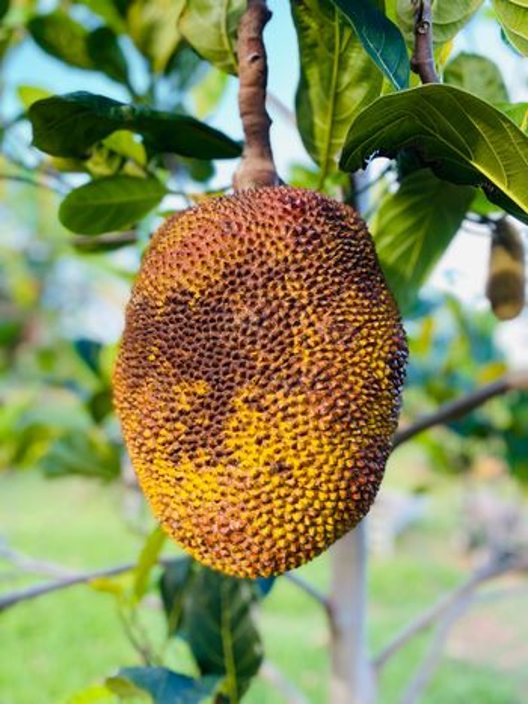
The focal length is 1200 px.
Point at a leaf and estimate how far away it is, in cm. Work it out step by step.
Pixel: (110, 116)
Opposite edges: (29, 116), (239, 145)
Span in pixels = sqrt((239 - 29)^2 + (145 - 116)^2) = 212 px
Actual span ≈ 15.3 cm
Distance = focal length * actual span / span in pixels = 1200 * 15.3 / 212 = 86.6 cm
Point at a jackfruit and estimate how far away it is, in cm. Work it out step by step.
Pixel: (260, 379)
Opposite edges: (251, 575), (269, 189)
Span in pixels = sqrt((269 - 251)^2 + (575 - 189)^2) = 386 px
Actual span ≈ 25.6 cm
Distance = focal length * actual span / span in pixels = 1200 * 25.6 / 386 = 79.6 cm
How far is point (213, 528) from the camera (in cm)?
77.6
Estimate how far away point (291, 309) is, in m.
0.792
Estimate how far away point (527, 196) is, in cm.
76.4
